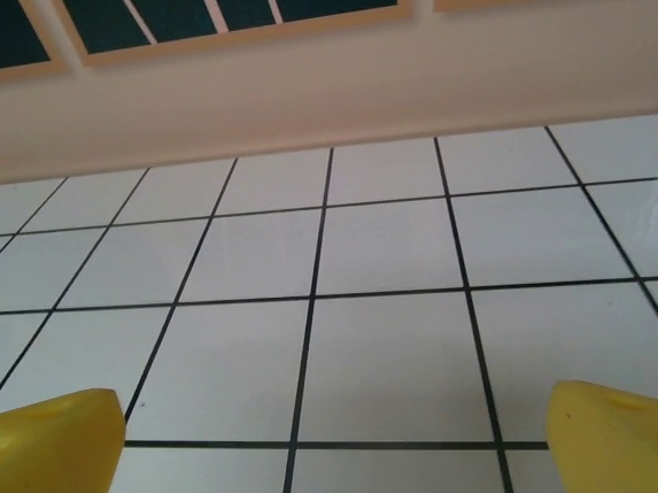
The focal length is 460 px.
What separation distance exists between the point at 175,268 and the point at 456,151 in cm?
26.3

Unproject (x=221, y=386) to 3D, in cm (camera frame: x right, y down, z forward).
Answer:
(-6.3, 8.1, 26.2)

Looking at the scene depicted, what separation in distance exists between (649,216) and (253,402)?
11.34 inches

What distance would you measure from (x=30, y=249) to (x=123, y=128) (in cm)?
16.6

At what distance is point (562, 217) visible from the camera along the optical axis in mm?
323

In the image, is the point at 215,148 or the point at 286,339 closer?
the point at 286,339

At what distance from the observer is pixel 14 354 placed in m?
0.307

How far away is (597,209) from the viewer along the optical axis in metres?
0.326

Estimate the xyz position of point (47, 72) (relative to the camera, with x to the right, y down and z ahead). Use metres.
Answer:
(-0.292, -0.180, 0.460)

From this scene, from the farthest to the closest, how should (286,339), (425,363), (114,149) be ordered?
(114,149), (286,339), (425,363)

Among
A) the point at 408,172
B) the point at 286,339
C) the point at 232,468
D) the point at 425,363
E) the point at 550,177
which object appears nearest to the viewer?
the point at 232,468

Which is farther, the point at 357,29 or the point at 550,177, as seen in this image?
the point at 357,29

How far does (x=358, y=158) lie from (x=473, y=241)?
6.03 inches

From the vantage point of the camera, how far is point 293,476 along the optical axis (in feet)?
0.715

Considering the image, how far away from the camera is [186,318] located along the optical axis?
30.7 centimetres

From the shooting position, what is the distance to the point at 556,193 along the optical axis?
13.56 inches

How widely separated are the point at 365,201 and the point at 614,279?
0.183m

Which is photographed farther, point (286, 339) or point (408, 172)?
point (408, 172)

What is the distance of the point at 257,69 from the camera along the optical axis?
440 millimetres

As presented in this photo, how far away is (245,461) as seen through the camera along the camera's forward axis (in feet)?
0.744

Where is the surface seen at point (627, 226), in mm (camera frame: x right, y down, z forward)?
(202, -13, 307)

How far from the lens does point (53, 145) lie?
0.511m

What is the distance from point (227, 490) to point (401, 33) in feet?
1.256
